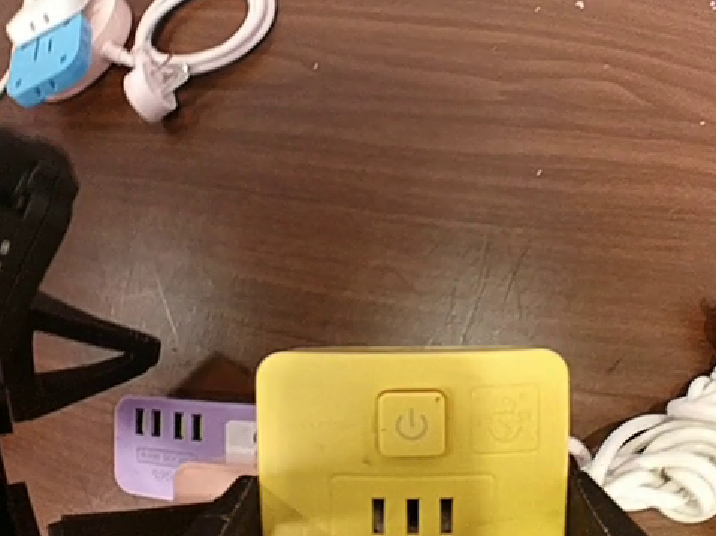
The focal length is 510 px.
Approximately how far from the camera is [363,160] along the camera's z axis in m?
0.274

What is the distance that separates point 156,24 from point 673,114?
353 millimetres

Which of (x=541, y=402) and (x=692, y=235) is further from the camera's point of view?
(x=692, y=235)

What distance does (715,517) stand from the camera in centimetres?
19.7

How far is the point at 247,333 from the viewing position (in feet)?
0.847

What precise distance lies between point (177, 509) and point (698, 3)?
0.423 meters

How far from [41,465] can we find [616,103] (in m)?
0.411

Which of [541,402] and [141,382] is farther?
[141,382]

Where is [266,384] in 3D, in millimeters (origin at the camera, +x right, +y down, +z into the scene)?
(-17, 22, 93)

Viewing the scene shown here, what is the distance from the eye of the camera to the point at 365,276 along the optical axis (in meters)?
0.257

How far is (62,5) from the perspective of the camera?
0.279 meters

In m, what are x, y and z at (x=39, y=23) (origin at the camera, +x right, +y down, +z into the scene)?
(-0.227, -0.164, 0.278)

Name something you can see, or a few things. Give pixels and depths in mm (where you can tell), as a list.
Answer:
- blue-white round socket (44, 36): 285 mm
- strip (175, 435): 219 mm
- coiled white cable (671, 457)
- yellow cube (411, 463): 87 mm

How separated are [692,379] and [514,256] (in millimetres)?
118

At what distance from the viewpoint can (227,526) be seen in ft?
0.255

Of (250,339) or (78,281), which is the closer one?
(250,339)

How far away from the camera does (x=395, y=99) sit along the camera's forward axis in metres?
0.282

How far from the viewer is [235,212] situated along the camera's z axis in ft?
0.909
